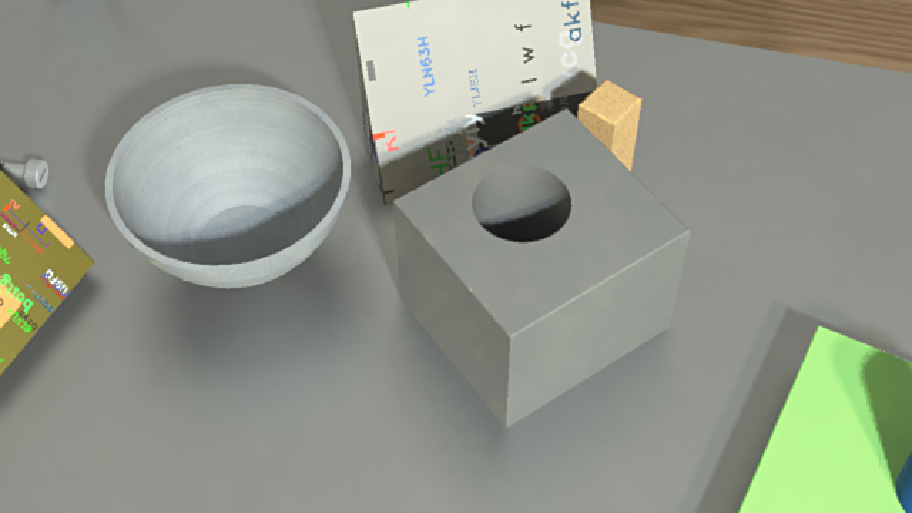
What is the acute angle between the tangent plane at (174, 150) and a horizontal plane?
62°
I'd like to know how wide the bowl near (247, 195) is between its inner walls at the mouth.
8 cm
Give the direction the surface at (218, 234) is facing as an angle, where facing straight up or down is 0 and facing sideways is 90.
0°
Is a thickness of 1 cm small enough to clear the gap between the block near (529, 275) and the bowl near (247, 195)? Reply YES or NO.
YES
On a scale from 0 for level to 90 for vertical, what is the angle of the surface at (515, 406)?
90°
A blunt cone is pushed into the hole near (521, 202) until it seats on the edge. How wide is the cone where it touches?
3 cm
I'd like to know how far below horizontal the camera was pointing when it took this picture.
53°
